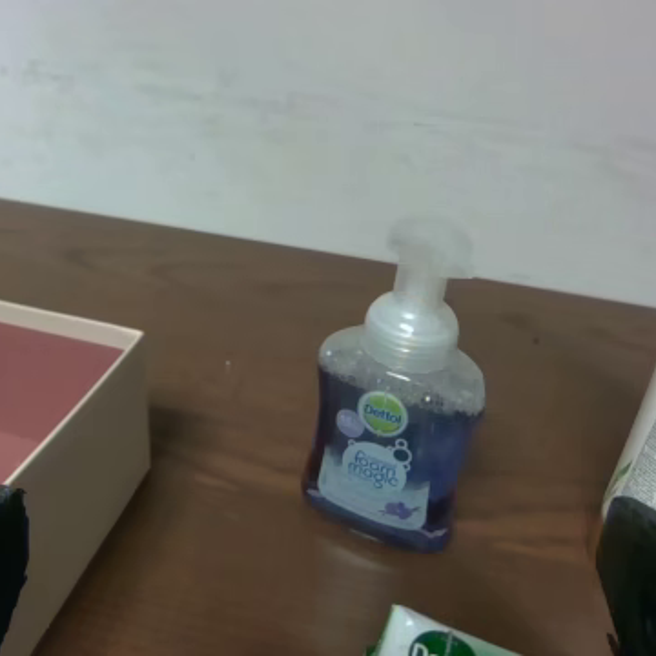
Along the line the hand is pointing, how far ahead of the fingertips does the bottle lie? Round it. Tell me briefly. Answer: Along the gripper's pointing direction, the bottle lies ahead of the fingertips by 6 inches.
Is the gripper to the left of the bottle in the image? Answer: yes
